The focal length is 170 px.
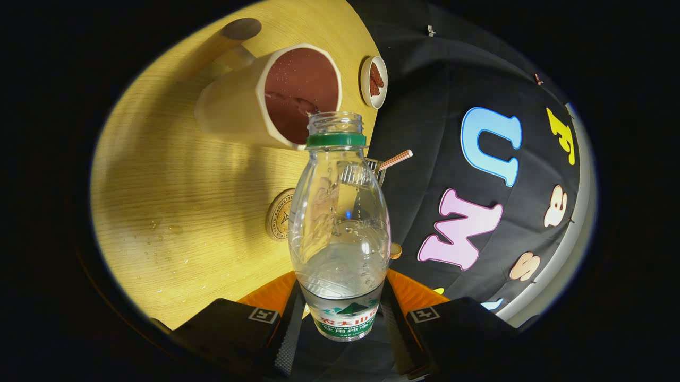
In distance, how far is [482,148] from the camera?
19.16 inches

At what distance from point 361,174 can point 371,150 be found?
59.7 cm

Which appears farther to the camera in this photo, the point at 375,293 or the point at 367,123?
the point at 367,123

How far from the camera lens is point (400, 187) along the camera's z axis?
0.625 metres

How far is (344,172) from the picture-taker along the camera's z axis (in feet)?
0.282

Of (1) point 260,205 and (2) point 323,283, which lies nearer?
(2) point 323,283

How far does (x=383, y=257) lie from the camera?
0.095 metres

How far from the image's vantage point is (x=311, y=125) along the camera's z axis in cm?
8.9

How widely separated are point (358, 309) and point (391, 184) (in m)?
0.585

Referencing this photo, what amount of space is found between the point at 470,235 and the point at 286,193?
0.684 metres

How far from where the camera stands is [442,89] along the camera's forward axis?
1.621 feet

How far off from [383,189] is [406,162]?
14.6 centimetres

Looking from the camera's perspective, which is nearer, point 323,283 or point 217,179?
point 323,283

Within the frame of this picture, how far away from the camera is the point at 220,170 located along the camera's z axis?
0.152 meters

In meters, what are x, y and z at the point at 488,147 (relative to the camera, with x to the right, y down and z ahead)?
(0.559, -0.227, 0.473)

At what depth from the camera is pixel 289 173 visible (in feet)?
0.877

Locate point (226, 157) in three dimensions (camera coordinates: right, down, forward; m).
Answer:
(-0.131, -0.051, 0.156)

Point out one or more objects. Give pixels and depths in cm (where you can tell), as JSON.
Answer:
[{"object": "wooden table", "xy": [186, 185]}, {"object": "striped straw", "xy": [396, 158], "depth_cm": 30.7}, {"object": "small white dish", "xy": [373, 81], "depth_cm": 42.1}, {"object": "round wooden coaster", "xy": [279, 215], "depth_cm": 25.4}, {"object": "clear plastic bottle", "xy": [340, 223]}, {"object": "cream cup", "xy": [262, 96]}]
